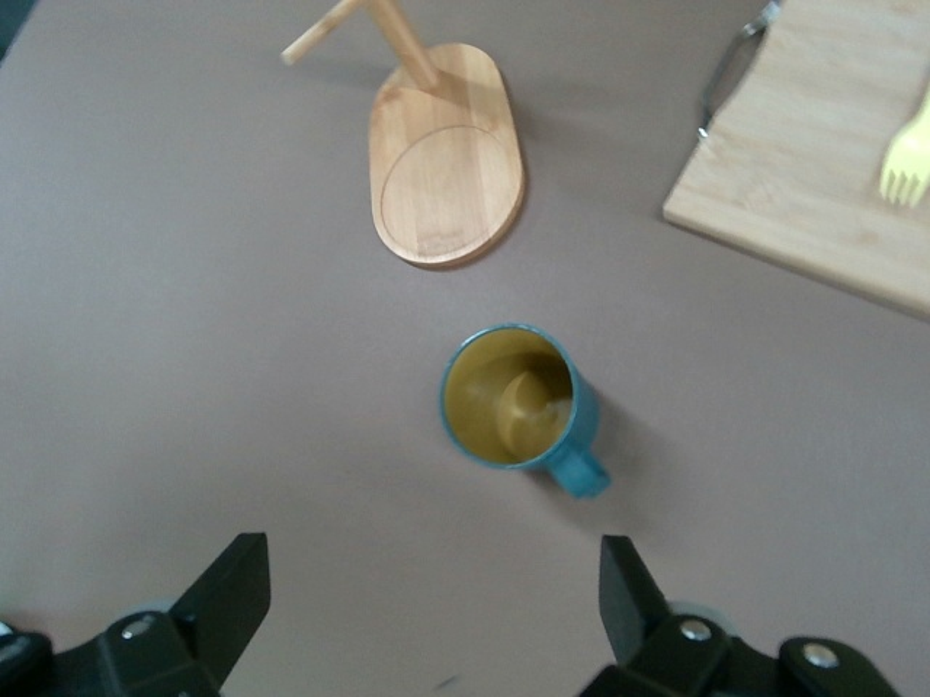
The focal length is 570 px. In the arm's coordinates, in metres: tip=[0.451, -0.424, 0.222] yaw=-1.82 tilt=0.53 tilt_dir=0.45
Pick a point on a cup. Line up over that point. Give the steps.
Cup: at (518, 405)
Where the gripper would land: (582, 547)
Offset right in the picture: about -0.036 m
Offset up in the picture: about 0.097 m
Picture right, in the arm's axes = (cos(yaw), sin(yaw)) = (cos(-1.82), sin(-1.82)) = (-0.247, -0.969)
Picture up, in the arm's axes = (-sin(yaw), cos(yaw)) = (0.969, -0.247)
Move = offset right * picture right + offset up * picture up = -0.036 * (-0.247, -0.969) + 0.097 * (0.969, -0.247) = (0.103, 0.011) m
New position = tip + move = (0.451, -0.424) + (0.103, 0.011) = (0.554, -0.413) m
Distance to move = sqrt(0.103^2 + 0.011^2) = 0.104 m
Already lined up (within 0.02 m)? 0.104 >= 0.02, so no
